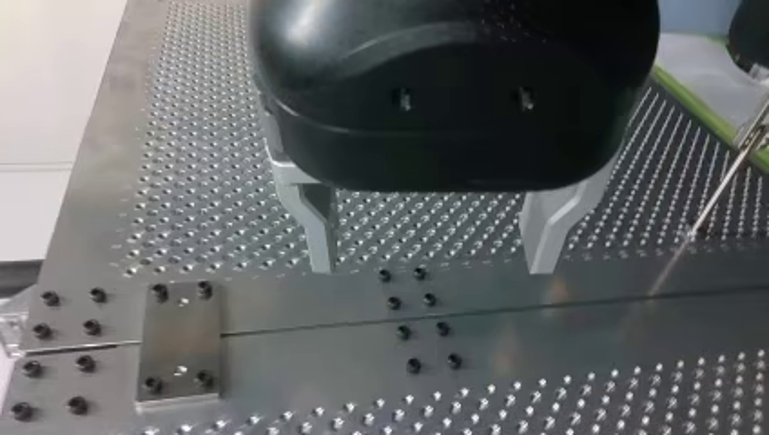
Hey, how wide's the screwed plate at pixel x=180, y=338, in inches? 1.9
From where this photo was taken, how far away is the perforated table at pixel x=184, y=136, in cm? 56.8
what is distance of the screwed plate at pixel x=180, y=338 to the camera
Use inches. 14.7
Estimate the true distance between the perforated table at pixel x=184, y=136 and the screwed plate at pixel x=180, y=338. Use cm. 26.8
